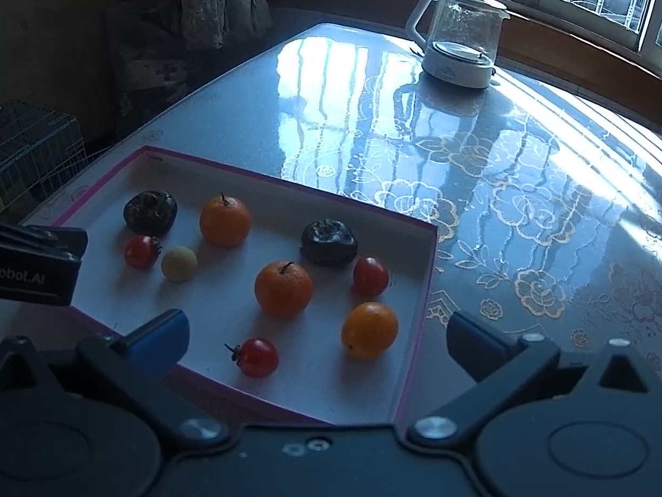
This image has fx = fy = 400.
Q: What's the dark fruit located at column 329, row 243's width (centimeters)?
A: Approximately 4.3 cm.
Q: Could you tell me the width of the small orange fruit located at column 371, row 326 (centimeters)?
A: Somewhere near 3.9 cm.
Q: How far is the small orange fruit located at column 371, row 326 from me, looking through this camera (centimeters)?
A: That's 24.6 cm.
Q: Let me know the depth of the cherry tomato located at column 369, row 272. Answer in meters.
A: 0.289 m from the camera.
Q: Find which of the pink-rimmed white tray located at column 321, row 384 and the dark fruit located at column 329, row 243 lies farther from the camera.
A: That's the dark fruit.
